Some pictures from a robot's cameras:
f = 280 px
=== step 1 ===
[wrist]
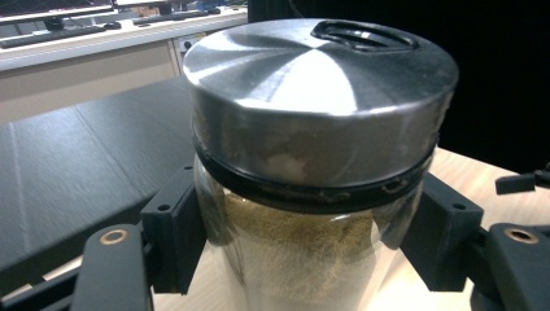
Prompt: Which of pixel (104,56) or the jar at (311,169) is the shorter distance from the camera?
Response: The jar at (311,169)

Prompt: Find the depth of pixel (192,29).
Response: 1569 millimetres

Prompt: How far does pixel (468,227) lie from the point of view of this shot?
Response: 72 millimetres

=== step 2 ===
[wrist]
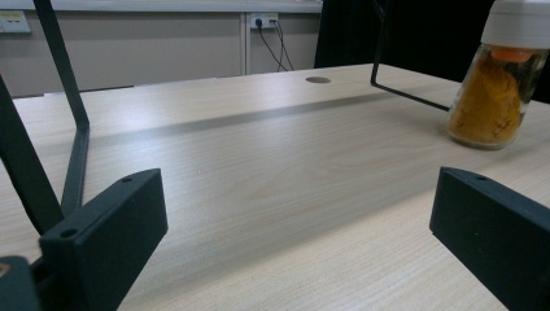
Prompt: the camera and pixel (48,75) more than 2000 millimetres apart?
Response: No

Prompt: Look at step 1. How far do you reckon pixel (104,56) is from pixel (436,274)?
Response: 1675 millimetres

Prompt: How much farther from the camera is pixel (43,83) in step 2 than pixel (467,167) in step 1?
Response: 883 millimetres

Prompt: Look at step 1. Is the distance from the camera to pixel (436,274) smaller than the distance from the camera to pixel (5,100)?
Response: Yes

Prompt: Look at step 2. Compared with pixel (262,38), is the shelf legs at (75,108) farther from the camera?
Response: No

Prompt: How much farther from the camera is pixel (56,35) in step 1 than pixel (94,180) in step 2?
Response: 1153 millimetres

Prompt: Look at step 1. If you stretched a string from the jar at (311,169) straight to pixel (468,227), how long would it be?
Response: 49 millimetres

